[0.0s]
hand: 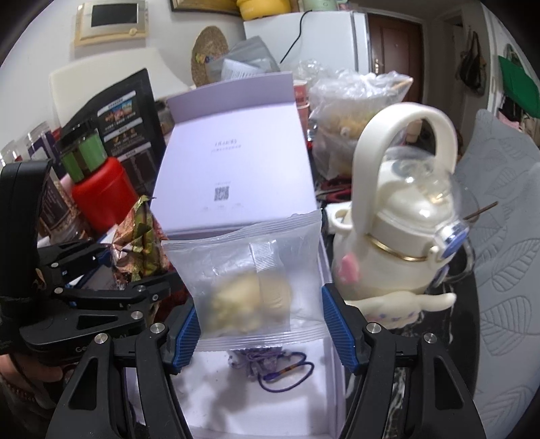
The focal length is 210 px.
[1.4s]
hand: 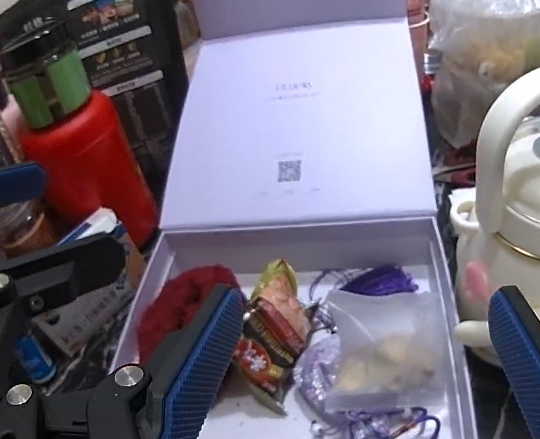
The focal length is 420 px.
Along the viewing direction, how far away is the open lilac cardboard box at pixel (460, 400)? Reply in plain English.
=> Measured from the camera, the open lilac cardboard box at pixel (460, 400) is 0.206m away.
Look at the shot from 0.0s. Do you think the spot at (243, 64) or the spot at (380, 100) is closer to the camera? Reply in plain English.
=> Of the spot at (380, 100) and the spot at (243, 64), the one nearer the lens is the spot at (380, 100).
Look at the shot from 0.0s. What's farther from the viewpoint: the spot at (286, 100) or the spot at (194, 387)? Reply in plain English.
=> Between the spot at (286, 100) and the spot at (194, 387), the object deeper in the scene is the spot at (286, 100).
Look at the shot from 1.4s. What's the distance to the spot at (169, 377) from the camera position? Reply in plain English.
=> The spot at (169, 377) sits 0.086m from the camera.
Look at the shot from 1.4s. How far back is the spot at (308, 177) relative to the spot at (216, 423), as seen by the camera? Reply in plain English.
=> The range offset of the spot at (308, 177) beyond the spot at (216, 423) is 0.056m.
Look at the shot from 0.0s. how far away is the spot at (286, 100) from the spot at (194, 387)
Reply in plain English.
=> The 3D distance between the spot at (194, 387) and the spot at (286, 100) comes to 0.420m.
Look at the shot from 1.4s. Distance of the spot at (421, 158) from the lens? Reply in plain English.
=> The spot at (421, 158) sits 0.306m from the camera.
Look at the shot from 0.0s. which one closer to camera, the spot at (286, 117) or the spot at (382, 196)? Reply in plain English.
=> Of the spot at (382, 196) and the spot at (286, 117), the one nearer the lens is the spot at (382, 196).
